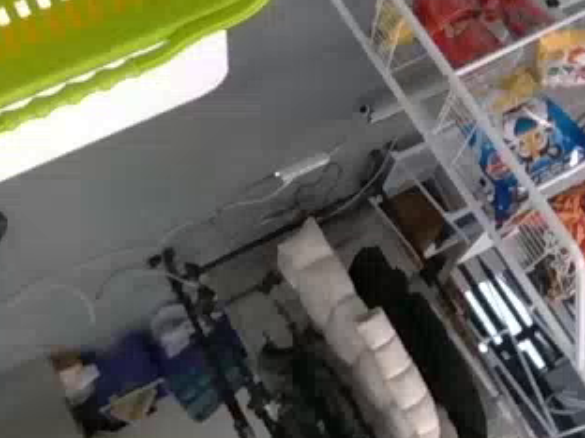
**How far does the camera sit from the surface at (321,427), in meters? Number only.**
3.08

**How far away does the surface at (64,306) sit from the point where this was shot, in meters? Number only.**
3.31

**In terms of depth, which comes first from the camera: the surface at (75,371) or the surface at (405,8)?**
surface at (405,8)

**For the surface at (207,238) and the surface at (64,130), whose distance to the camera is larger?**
surface at (207,238)

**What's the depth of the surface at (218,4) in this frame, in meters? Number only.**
0.41

